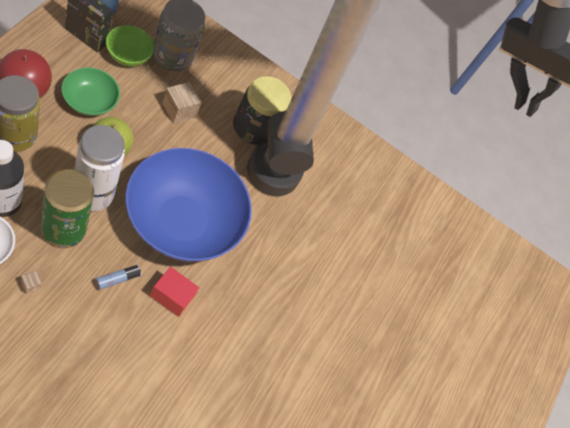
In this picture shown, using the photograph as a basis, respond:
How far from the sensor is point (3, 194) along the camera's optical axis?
108.0 cm

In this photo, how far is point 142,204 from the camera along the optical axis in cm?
119.9

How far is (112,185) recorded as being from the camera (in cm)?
113.4

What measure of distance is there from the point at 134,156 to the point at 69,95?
14.5 centimetres

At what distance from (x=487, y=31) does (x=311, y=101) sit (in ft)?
5.640

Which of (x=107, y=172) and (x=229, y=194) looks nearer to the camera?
(x=107, y=172)

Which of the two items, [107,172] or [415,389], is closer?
[107,172]

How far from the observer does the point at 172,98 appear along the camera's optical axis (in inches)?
50.31

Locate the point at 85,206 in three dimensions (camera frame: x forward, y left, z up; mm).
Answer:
(1055, 269, 10)

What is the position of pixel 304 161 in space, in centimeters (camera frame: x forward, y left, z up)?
(122.1, -2.9, 8.1)

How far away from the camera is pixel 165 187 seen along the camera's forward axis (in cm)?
123.3

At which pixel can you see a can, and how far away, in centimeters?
(67, 208), 104.2 centimeters

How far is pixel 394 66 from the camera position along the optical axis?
2435 millimetres

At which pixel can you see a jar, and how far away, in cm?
(178, 35), 127.6 cm

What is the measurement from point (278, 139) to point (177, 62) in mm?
254

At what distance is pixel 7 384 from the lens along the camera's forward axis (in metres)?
1.030

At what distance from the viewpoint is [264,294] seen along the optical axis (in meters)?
1.210

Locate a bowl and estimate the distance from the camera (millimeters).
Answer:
[91, 91], 1281 millimeters

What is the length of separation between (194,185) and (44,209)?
25.9 centimetres
